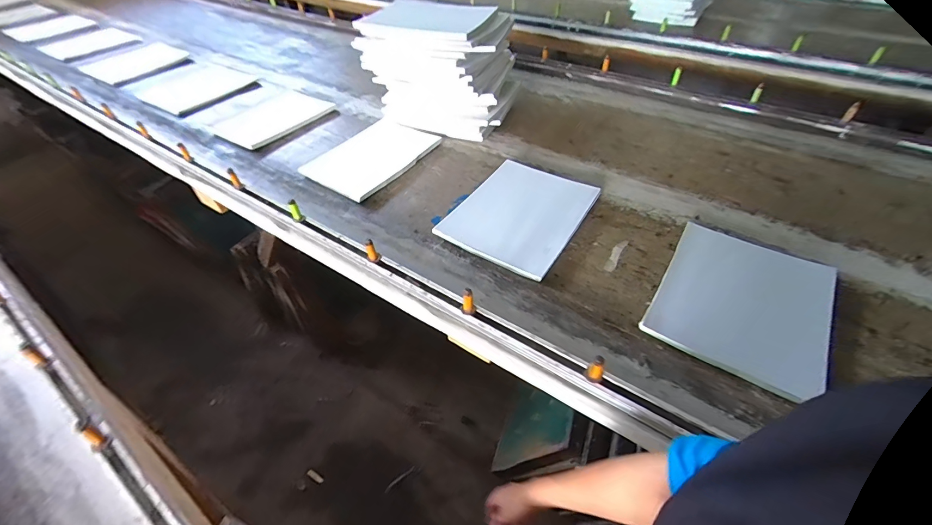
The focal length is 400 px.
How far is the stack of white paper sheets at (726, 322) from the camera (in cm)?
61.5
